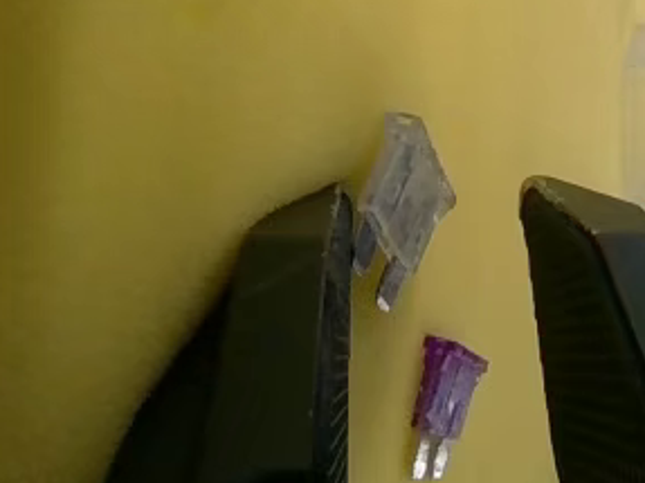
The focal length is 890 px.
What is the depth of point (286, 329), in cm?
6.6
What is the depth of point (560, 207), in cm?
8.9
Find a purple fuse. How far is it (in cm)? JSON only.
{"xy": [446, 389], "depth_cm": 12.4}
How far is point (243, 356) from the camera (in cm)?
6.4
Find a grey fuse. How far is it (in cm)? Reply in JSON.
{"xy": [407, 205], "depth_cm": 10.1}
